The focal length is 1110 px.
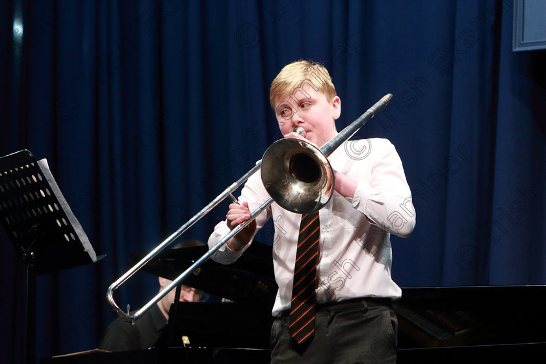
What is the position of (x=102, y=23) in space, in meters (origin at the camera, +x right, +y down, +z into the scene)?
(-1.27, -1.18, 8.22)

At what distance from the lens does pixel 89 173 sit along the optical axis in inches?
320

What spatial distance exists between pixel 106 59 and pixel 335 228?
16.4 feet

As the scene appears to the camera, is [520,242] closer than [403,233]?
No

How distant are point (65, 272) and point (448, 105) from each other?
3.04 meters

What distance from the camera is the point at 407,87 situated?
727 cm

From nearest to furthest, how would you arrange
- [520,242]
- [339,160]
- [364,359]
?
1. [364,359]
2. [339,160]
3. [520,242]

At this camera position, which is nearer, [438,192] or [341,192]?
[341,192]

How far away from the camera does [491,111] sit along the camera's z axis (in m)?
7.05

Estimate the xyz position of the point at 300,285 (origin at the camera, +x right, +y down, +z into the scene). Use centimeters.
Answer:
(8, 31, 333)

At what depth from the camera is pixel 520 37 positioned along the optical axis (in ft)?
21.0

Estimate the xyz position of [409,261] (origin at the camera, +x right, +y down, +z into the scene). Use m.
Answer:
(0.89, 0.52, 7.20)

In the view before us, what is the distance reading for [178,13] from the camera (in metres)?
8.03

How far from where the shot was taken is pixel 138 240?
314 inches

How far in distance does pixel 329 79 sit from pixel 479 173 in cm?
308

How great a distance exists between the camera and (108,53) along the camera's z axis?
26.9 feet

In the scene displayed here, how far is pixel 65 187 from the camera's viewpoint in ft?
26.6

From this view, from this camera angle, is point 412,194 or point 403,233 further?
point 412,194

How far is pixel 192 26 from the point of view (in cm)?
789

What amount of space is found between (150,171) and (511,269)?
2.68 m

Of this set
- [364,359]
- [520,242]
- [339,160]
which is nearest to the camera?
[364,359]

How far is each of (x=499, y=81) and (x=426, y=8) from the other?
2.49ft

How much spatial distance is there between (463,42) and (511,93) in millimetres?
479
